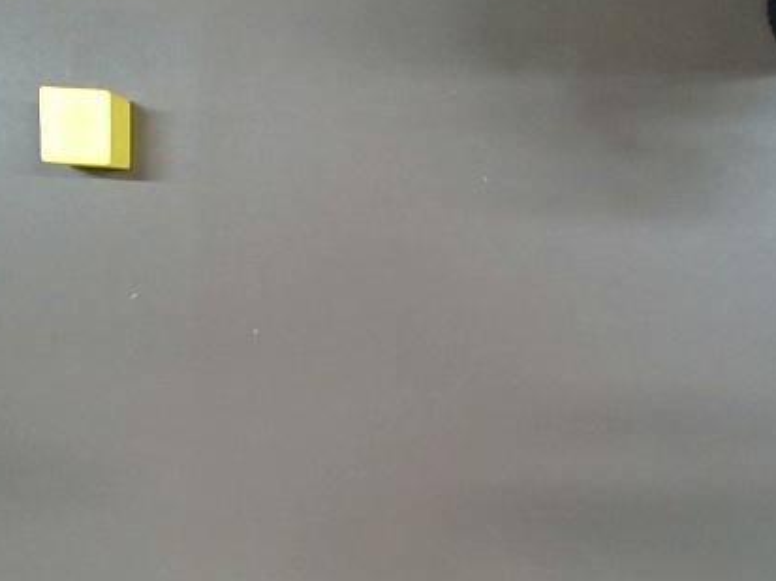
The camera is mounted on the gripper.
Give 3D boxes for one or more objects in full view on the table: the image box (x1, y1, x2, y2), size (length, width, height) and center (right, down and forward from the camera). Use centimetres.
1. yellow cube: [39, 86, 132, 169]; [5.2, 5.0, 5.5]; [-20.9, -11.3, 51.9] cm

